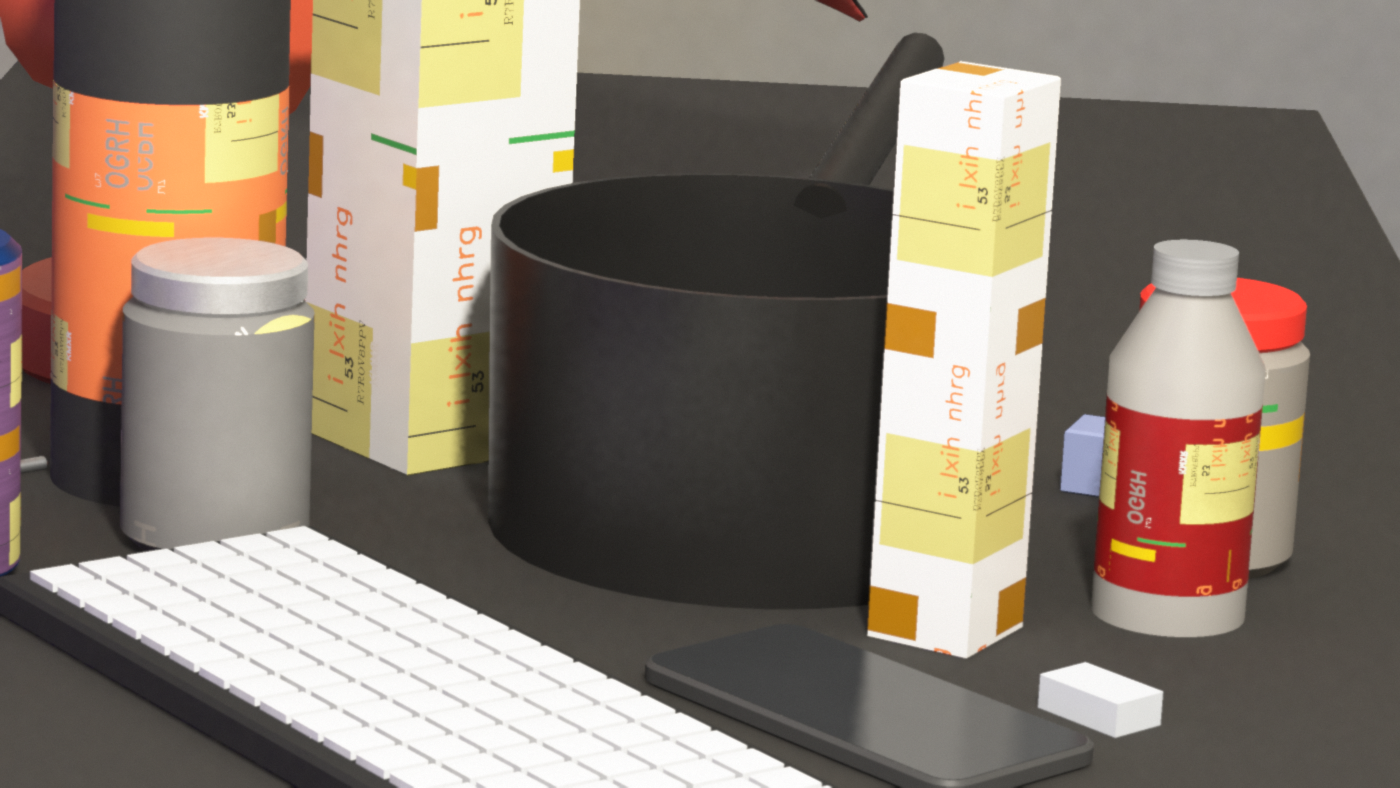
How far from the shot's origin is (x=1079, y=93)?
5.171 meters

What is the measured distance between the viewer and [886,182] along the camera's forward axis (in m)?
2.270

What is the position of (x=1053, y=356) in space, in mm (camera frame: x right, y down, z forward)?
(155, -16, 1948)

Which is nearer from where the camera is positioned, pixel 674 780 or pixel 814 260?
pixel 674 780

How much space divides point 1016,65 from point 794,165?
2879 millimetres

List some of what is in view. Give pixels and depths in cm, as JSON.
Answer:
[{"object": "box", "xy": [962, 356], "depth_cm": 151.7}, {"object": "pot", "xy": [700, 386], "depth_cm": 156.3}]

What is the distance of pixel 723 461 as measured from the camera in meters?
1.570

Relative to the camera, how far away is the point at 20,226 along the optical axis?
2.090 metres

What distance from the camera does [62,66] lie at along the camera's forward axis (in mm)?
1644

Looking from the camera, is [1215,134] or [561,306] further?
[1215,134]

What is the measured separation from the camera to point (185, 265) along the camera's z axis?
1.589 m

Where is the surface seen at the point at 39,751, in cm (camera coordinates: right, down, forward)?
(-21.0, 11.4, 141.1)

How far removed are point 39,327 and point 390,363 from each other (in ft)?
0.591

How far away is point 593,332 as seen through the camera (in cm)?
157.6

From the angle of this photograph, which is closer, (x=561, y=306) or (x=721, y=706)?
(x=721, y=706)

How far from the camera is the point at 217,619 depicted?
1.496m

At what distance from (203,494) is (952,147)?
303mm

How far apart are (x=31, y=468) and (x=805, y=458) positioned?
0.322 metres
